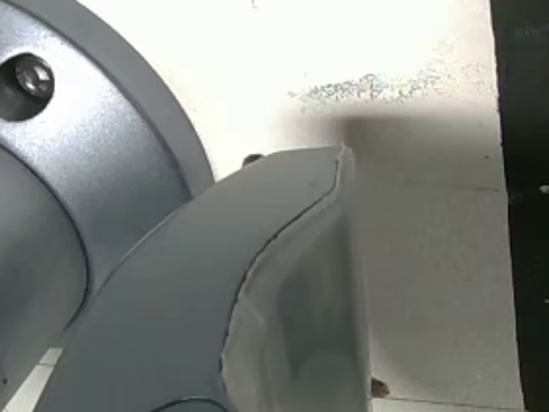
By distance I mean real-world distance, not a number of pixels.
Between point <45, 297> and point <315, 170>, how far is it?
2.9 in.

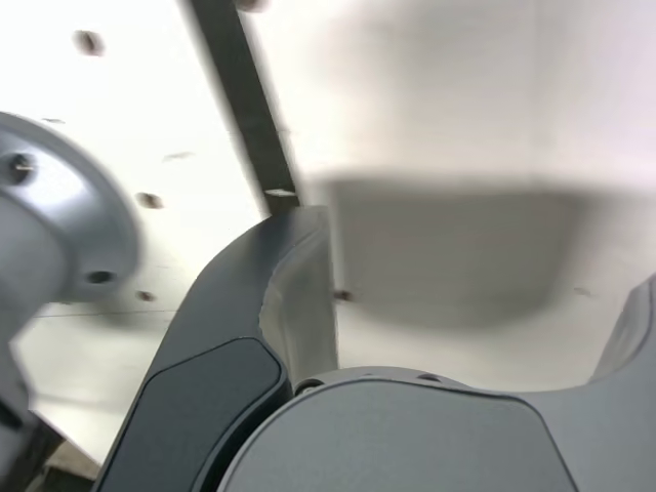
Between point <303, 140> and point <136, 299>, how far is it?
5.8 in.

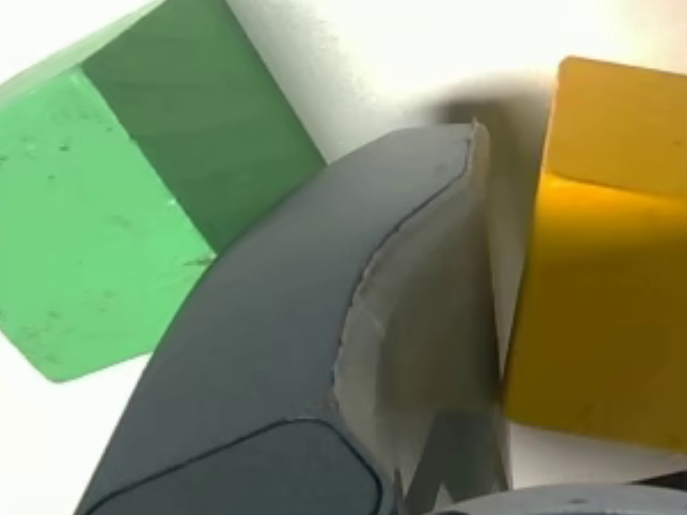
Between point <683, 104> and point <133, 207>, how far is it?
3.0 in.

